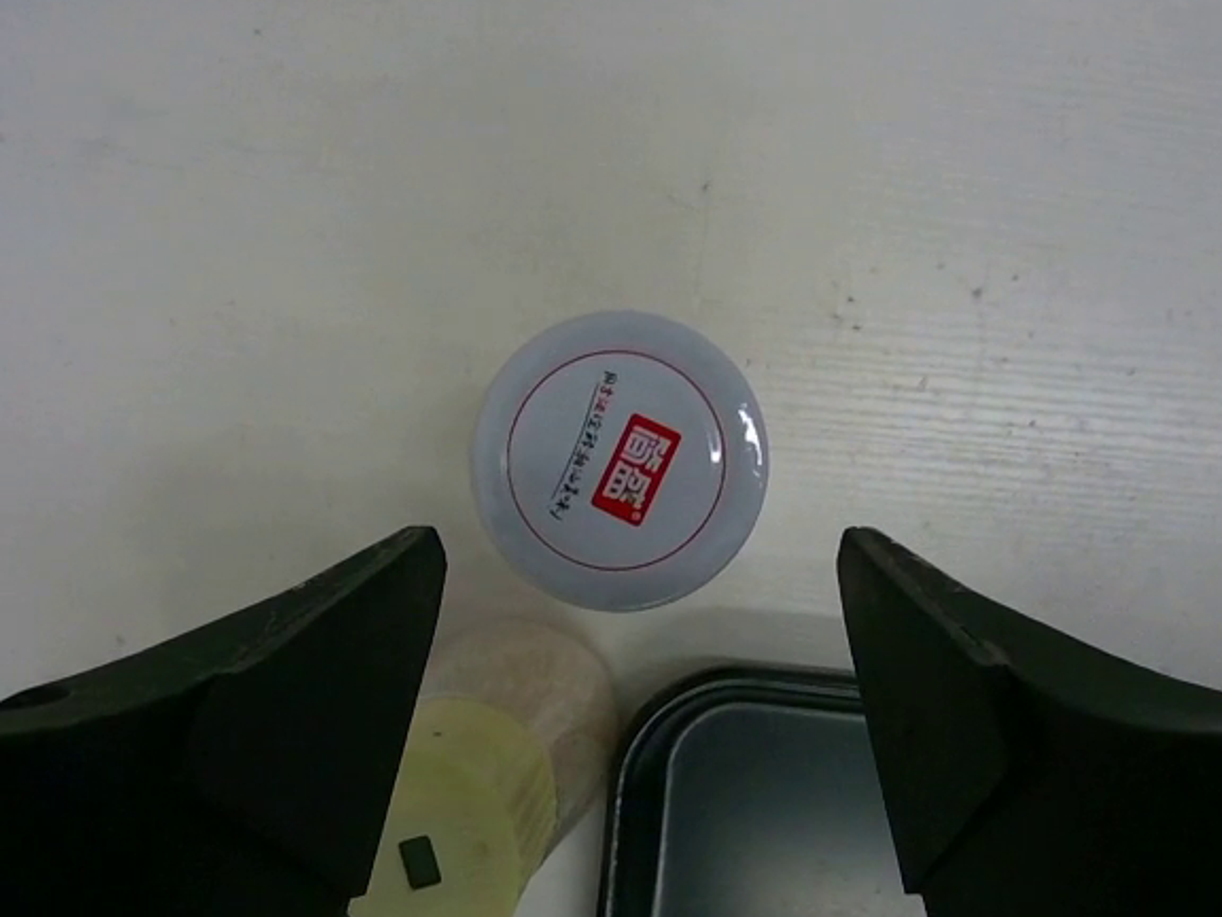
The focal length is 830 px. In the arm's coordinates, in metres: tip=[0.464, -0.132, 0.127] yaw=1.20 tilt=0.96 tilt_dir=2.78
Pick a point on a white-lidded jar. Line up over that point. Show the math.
White-lidded jar: at (618, 459)
Going straight down, the gripper lands at: (641, 545)
Gap right in the picture ~ -0.005 m
Gap up in the picture ~ 0.018 m
Picture right, in the arm's axes = (cos(yaw), sin(yaw)) = (cos(1.20), sin(1.20)) = (0.362, 0.932)
Picture up, in the arm's axes = (-sin(yaw), cos(yaw)) = (-0.932, 0.362)
Move = gap right * picture right + gap up * picture up = -0.005 * (0.362, 0.932) + 0.018 * (-0.932, 0.362) = (-0.019, 0.002) m
Target = tip + move = (0.464, -0.132) + (-0.019, 0.002) = (0.445, -0.130) m
Distance to move = sqrt((-0.019)**2 + 0.002**2) = 0.019 m
Lined up before the move (within 0.02 m)? 0.019 < 0.02, so yes
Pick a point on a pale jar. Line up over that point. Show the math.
Pale jar: at (499, 752)
Going straight down, the gripper lands at: (641, 545)
Gap right in the picture ~ -0.030 m
Gap up in the picture ~ -0.042 m
Picture right, in the arm's axes = (cos(yaw), sin(yaw)) = (cos(1.20), sin(1.20)) = (0.362, 0.932)
Picture up, in the arm's axes = (-sin(yaw), cos(yaw)) = (-0.932, 0.362)
Move = gap right * picture right + gap up * picture up = -0.030 * (0.362, 0.932) + (-0.042) * (-0.932, 0.362) = (0.028, -0.043) m
Target = tip + move = (0.464, -0.132) + (0.028, -0.043) = (0.492, -0.175) m
Distance to move = sqrt(0.028**2 + (-0.043)**2) = 0.051 m
Lined up before the move (within 0.02 m)? 0.051 >= 0.02, so no
